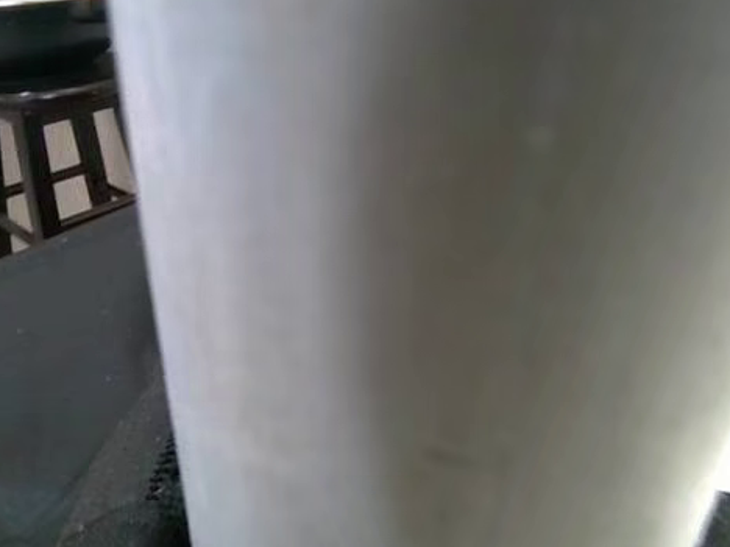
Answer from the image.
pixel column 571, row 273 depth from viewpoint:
4.8cm
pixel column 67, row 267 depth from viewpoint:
37.0cm
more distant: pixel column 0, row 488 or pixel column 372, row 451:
Pixel column 0, row 488
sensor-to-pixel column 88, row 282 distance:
35.6cm
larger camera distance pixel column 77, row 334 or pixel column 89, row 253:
Pixel column 89, row 253
